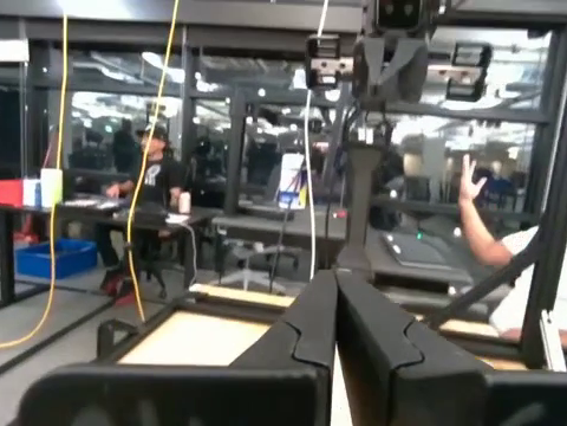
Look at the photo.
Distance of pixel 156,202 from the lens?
~2.4m
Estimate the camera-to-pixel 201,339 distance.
~0.7m
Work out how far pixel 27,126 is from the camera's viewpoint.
~3.5m
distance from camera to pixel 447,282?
~1.0m
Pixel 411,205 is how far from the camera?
~3.6m
